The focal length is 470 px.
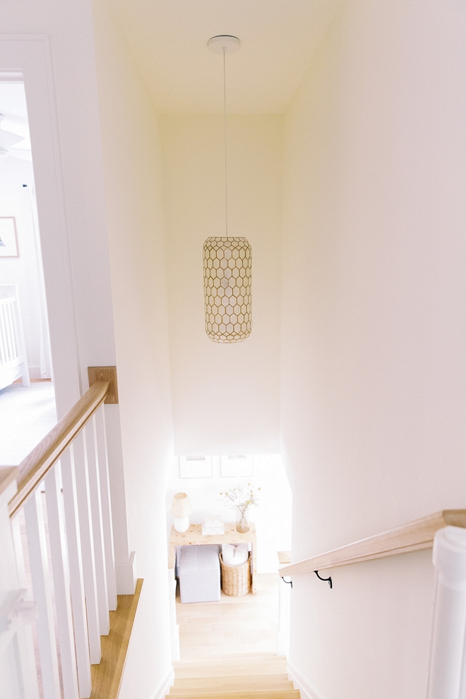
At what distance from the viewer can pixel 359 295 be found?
5.71ft

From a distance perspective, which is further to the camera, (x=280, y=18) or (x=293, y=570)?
(x=293, y=570)

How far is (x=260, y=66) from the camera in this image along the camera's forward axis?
2709 millimetres

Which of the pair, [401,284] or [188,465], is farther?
[188,465]

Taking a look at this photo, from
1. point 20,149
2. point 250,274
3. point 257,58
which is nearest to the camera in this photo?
point 257,58

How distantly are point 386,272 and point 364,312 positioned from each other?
0.26 m

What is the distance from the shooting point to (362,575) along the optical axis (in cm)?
174

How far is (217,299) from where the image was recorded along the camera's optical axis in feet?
12.1

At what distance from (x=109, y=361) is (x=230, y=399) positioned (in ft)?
8.04

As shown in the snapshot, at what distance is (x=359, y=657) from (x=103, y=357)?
4.96 ft

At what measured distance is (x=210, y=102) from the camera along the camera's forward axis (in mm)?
3377

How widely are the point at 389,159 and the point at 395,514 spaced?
1.07 m

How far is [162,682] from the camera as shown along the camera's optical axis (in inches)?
116

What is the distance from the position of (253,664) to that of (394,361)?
390cm

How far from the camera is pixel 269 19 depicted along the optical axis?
216cm

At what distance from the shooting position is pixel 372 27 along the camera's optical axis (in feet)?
4.97

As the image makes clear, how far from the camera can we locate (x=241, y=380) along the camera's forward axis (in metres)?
4.20

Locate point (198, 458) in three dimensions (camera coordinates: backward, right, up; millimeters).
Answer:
(-6184, -464, -1447)

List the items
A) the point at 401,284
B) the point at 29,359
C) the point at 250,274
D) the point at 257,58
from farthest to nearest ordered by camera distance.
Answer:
the point at 29,359
the point at 250,274
the point at 257,58
the point at 401,284

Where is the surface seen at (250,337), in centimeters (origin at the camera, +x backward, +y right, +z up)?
(-410, 15, 10)

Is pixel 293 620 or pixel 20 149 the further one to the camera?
pixel 20 149

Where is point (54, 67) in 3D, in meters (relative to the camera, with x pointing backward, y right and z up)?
(-1.63, -0.62, 0.99)

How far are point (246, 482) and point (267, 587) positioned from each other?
1343 millimetres
